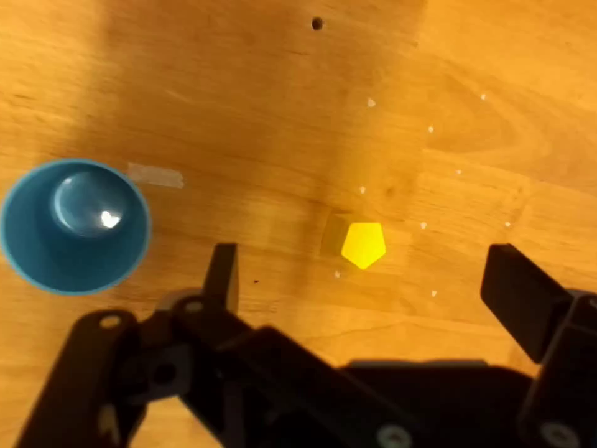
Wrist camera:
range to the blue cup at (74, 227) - 34.8 cm.
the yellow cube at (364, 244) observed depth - 40.5 cm.
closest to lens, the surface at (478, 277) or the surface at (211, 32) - The surface at (211, 32).
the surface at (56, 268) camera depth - 28.3 cm.
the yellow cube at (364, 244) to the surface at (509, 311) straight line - 25.8 cm.
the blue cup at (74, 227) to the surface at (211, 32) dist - 18.5 cm.
